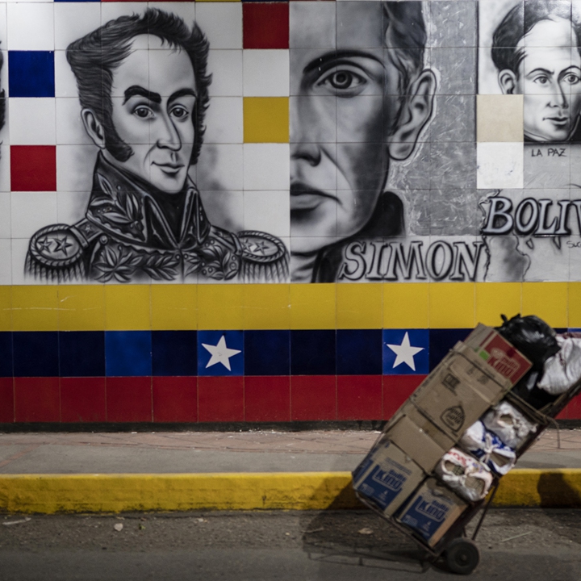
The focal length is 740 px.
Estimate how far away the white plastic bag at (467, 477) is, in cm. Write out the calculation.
Endpoints: (440, 459), (488, 492)
Actual span: about 30.2 cm
Apparent span = sqrt((488 - 440)^2 + (492 - 459)^2) = 58 px
Depth = focal length * actual span / apparent span = 740 * 30.2 / 58 = 385.3 cm
